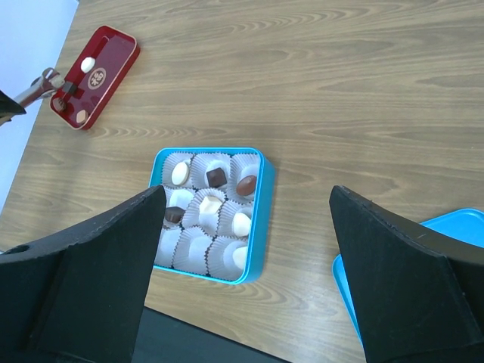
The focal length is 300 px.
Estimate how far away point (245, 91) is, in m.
0.509
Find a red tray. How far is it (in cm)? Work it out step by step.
Position in the image: (115, 49)
Endpoints: (65, 121), (122, 33)
Apparent size = sqrt((122 - 65)^2 + (121 - 33)^2) = 105 px
True size ≈ 24.2 cm
Distance = focal length * true size / apparent size = 300 * 24.2 / 105 = 69.1 cm
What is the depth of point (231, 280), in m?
0.412
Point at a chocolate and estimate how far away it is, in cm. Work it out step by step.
Position in the image: (215, 177)
Endpoints: (213, 169), (219, 186)
Apparent size = sqrt((219 - 213)^2 + (186 - 169)^2) = 18 px
True size ≈ 2.9 cm
Distance = focal length * true size / apparent size = 300 * 2.9 / 18 = 48.3 cm
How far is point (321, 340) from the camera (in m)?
0.369
